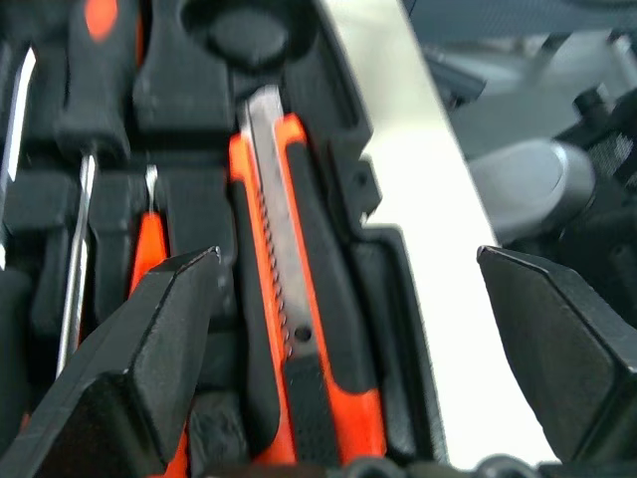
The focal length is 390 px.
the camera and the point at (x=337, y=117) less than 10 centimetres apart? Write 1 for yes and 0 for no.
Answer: 0
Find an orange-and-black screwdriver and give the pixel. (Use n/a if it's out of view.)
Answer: (x=92, y=90)
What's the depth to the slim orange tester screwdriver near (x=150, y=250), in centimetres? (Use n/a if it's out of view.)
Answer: ~11.8 centimetres
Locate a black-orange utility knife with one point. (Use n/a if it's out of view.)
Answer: (x=300, y=298)
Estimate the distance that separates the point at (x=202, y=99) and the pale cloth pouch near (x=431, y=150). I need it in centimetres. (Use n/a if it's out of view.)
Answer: n/a
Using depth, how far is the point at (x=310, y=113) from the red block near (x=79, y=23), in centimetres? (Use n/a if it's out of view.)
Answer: n/a
